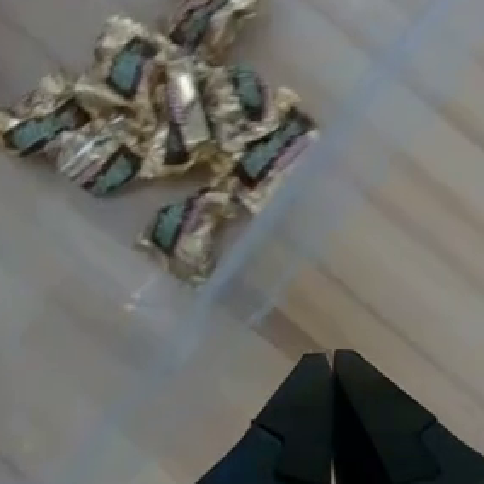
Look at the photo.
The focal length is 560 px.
Question: Two claims: the gold foil candy at (x=24, y=126) is to the left of the small gold foil-wrapped candy at (x=179, y=237), or the gold foil candy at (x=24, y=126) is to the right of the small gold foil-wrapped candy at (x=179, y=237), from the camera's view. Which direction appears in the false claim: left or right?
Answer: right

Question: To avoid crossing, the arm entering from the image's left edge should take which object, the gold foil candy at (x=24, y=126) or the small gold foil-wrapped candy at (x=179, y=237)?
Answer: the gold foil candy

